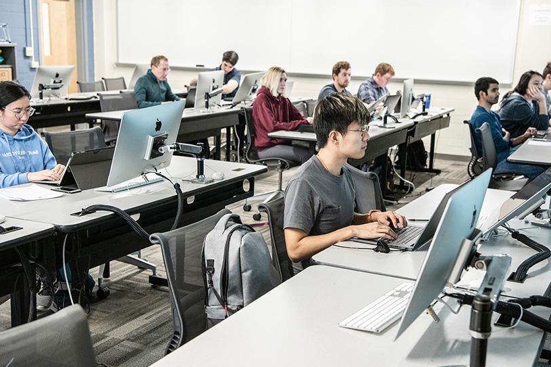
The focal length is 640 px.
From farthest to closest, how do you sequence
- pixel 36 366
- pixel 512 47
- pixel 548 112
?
pixel 512 47
pixel 548 112
pixel 36 366

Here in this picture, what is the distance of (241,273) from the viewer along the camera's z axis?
6.47 feet

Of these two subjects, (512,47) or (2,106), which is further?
(512,47)

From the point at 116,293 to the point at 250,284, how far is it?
1905 mm

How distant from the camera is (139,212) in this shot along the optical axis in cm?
290

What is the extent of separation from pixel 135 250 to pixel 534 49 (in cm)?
632

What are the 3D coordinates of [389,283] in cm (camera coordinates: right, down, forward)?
(36, 32, 204)

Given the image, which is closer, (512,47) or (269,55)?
(512,47)

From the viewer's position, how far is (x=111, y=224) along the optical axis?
2.92 m

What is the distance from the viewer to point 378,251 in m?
2.33

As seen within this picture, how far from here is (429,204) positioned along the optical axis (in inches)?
122

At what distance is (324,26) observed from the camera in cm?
899

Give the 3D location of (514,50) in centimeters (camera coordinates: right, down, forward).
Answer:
(296, -165, 796)

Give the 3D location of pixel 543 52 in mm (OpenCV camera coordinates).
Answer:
(3218, -1578, 7702)

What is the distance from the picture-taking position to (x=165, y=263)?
6.23ft

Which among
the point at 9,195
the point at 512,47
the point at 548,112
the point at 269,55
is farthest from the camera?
the point at 269,55

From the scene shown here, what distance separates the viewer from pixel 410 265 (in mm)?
2205

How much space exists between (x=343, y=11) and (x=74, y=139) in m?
5.77

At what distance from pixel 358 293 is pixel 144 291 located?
2.05m

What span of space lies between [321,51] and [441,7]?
176 cm

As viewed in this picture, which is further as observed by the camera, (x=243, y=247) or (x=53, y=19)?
(x=53, y=19)

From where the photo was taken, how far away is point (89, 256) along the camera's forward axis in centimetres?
280

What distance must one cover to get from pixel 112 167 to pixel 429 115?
476 centimetres
